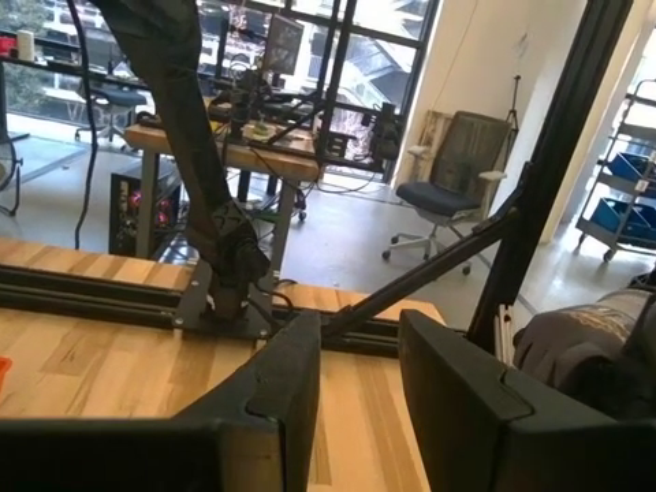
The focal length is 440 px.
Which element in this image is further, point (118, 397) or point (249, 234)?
point (249, 234)

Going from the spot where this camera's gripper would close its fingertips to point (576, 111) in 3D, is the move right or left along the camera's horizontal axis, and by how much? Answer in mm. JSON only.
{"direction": "right", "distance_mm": 276}

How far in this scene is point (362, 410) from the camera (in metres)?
0.512

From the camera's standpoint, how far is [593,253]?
4.334 metres

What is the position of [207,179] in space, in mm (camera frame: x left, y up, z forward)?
(135, 74, 494)

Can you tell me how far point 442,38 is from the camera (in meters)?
3.609

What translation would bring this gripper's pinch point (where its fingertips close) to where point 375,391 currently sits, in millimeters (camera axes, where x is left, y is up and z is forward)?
(-49, -161, 439)

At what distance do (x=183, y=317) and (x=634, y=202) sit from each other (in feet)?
14.053

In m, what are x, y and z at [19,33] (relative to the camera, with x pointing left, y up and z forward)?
(2.411, 1.663, 3.424)

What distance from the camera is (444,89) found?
12.138ft

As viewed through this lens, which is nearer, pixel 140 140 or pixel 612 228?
pixel 140 140

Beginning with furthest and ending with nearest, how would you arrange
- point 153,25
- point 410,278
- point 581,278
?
point 581,278
point 410,278
point 153,25

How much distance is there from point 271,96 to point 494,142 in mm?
1784

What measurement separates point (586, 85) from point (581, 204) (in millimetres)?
4312

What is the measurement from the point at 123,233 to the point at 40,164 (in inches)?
63.36

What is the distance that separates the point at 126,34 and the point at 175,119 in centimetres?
8.5

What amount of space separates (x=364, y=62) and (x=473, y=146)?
45.77 inches

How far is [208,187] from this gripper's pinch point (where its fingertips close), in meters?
0.426

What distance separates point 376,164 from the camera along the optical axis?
1.907 m

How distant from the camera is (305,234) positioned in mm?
3408

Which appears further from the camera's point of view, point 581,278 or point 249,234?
point 581,278

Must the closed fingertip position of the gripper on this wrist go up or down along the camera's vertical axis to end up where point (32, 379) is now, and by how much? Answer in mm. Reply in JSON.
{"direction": "down", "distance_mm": 118}

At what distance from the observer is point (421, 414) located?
87 millimetres

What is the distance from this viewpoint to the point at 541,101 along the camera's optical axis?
3749 mm

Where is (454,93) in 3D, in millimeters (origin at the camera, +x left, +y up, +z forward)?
(-1058, 1276, 3713)

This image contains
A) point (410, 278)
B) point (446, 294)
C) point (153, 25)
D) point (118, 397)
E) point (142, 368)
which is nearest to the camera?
point (153, 25)

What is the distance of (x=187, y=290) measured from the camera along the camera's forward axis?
62.7 cm
